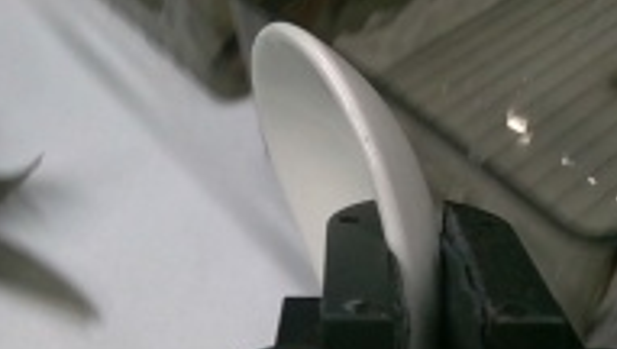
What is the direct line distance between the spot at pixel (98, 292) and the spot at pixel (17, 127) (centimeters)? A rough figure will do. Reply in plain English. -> I get 11 centimetres.
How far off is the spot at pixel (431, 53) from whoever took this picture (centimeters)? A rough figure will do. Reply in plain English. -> Approximately 31 centimetres.
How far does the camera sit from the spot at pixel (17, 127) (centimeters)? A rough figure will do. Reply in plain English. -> It's roughly 31 centimetres from the lens.
